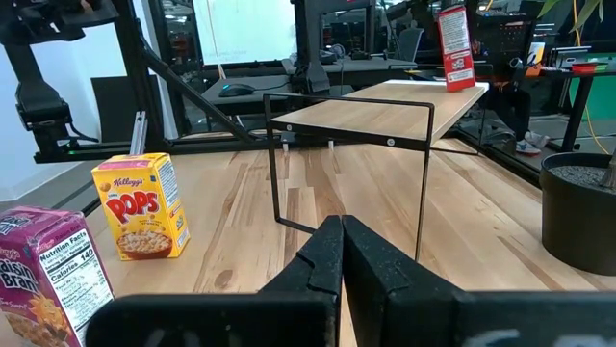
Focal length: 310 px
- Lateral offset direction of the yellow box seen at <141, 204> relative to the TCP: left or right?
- left
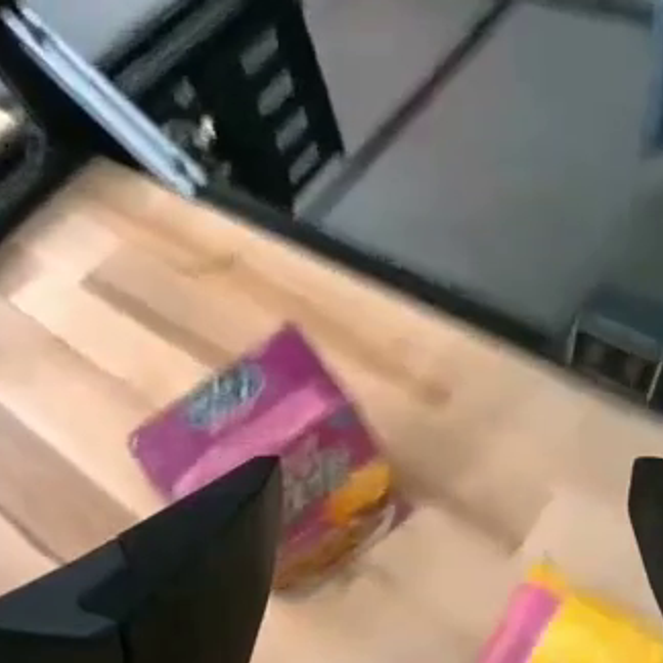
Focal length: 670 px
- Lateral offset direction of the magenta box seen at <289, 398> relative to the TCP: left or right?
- left
